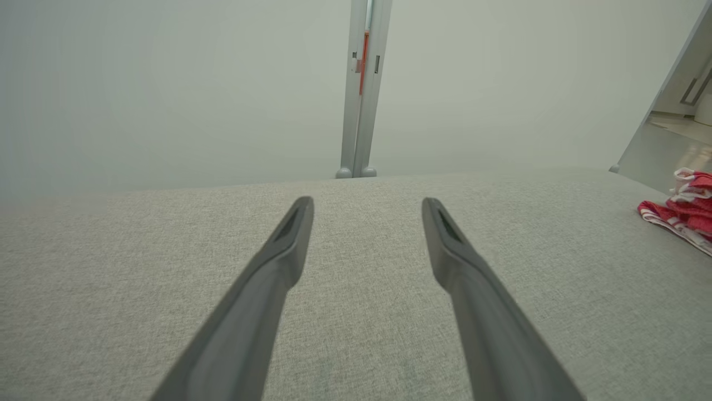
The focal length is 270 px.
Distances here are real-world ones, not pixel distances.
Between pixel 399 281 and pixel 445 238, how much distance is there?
0.455 feet

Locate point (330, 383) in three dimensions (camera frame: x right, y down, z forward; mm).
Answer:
(-13, 105, 147)

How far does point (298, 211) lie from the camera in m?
0.093

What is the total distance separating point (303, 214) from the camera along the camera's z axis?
0.300 feet

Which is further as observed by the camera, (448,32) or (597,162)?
(597,162)

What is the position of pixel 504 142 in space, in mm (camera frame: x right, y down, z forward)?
(423, -139, 765)

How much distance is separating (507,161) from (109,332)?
904 mm

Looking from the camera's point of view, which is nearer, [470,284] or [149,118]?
[470,284]

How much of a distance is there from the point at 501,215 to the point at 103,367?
356 mm

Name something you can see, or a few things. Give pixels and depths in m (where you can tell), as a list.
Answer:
- grey post [360,89]: 0.592 m
- garment [682,209]

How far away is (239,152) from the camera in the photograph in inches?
23.19

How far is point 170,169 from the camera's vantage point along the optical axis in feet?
1.861

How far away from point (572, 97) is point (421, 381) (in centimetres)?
90.4

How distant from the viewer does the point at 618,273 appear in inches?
9.59

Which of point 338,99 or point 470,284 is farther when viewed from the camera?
point 338,99

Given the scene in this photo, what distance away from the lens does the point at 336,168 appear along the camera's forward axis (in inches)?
26.44

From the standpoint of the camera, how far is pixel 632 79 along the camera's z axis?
2.517ft

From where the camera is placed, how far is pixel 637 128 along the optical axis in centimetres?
88.2
